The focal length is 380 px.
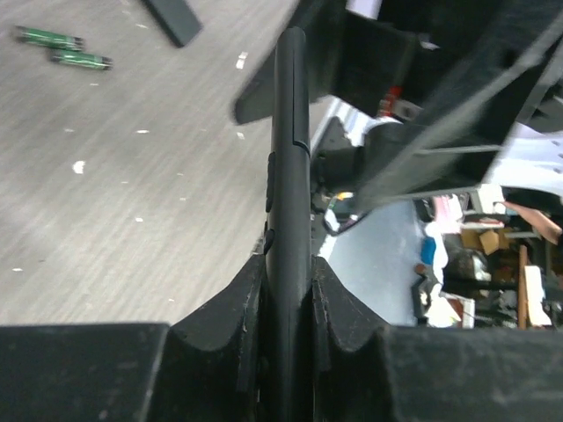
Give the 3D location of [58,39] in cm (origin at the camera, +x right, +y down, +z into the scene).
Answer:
(-16.0, -12.3, 27.4)

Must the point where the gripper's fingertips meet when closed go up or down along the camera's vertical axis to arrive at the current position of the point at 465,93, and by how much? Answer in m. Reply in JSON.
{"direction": "up", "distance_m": 0.064}

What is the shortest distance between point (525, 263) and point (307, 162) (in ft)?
9.962

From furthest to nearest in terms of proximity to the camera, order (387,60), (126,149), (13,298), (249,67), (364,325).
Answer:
(249,67)
(126,149)
(13,298)
(387,60)
(364,325)

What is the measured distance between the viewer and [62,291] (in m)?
0.273

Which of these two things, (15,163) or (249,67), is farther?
(249,67)

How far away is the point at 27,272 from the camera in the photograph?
25.6 centimetres

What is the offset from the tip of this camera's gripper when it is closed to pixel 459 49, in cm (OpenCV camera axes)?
(8.3, -9.4, 2.6)

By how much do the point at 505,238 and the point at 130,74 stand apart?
460.3 cm

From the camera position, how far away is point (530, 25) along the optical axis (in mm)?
135

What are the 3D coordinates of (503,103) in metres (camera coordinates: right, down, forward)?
(0.096, -0.046, 0.160)

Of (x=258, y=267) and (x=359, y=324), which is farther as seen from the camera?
(x=258, y=267)

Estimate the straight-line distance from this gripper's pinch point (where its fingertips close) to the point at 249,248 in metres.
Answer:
0.281

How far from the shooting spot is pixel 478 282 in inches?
115.44

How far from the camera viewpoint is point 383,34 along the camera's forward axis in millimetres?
198

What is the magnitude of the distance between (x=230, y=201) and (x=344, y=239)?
0.250 metres

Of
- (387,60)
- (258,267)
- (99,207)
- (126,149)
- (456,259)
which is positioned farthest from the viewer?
(456,259)

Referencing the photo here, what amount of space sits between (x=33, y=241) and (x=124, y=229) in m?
0.066

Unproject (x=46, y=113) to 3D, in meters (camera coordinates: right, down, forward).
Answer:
(-0.167, -0.069, 0.272)

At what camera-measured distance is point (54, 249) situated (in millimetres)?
270

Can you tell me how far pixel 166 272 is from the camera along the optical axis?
1.122 ft

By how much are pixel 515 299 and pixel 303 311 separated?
362.1 cm

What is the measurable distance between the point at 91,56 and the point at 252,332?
293mm

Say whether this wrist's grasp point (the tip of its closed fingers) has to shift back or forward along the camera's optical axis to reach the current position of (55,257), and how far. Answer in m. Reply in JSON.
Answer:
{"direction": "forward", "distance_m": 0.122}

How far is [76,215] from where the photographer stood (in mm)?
284

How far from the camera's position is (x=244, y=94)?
0.631 feet

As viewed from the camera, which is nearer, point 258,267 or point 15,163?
point 258,267
